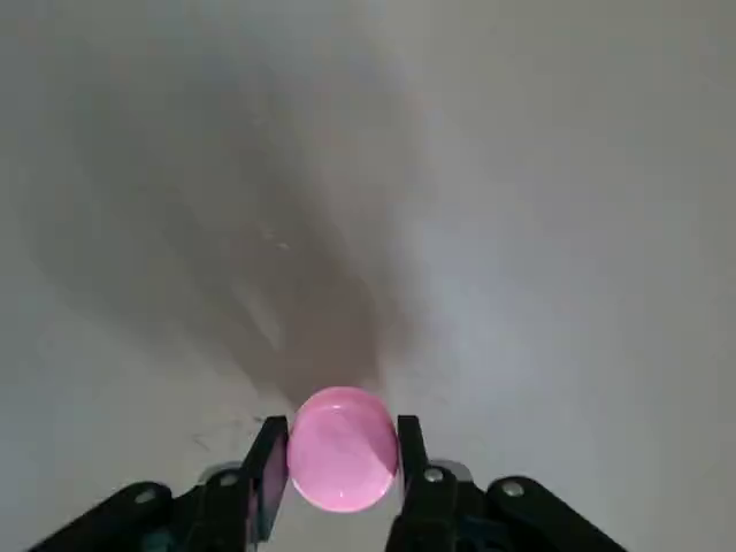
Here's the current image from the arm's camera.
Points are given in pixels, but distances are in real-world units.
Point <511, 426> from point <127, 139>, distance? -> Approx. 193 millimeters
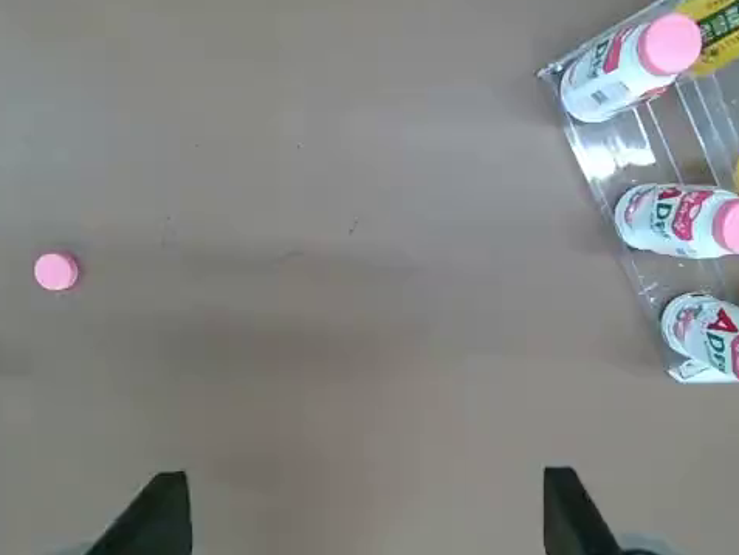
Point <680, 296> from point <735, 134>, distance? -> Approx. 170 millimeters
